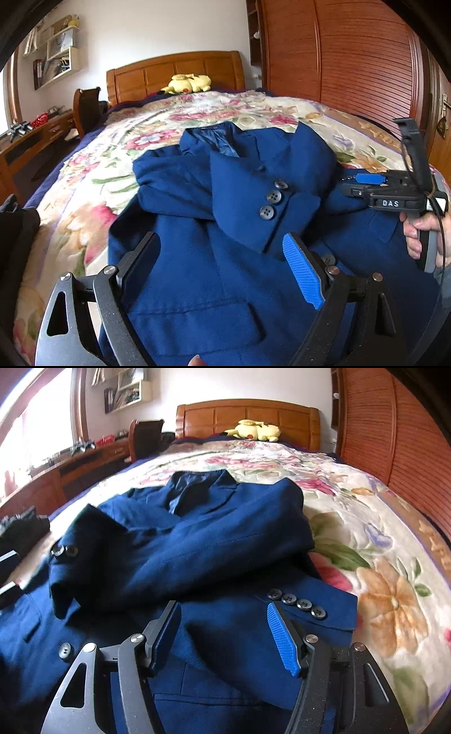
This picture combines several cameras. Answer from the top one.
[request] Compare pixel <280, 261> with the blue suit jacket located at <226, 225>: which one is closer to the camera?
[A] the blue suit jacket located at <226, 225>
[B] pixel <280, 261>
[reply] B
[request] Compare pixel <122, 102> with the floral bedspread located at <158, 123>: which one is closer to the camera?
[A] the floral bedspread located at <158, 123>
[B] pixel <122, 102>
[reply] A
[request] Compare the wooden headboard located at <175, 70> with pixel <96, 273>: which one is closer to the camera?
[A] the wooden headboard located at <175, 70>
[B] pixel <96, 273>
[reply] B
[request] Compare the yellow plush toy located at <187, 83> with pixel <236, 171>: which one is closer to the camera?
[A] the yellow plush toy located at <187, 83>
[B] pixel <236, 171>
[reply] B
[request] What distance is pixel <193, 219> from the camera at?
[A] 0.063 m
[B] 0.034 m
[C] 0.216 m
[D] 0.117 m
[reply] C
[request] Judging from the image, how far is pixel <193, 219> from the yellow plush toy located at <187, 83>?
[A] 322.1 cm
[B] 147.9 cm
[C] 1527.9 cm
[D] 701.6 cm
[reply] B
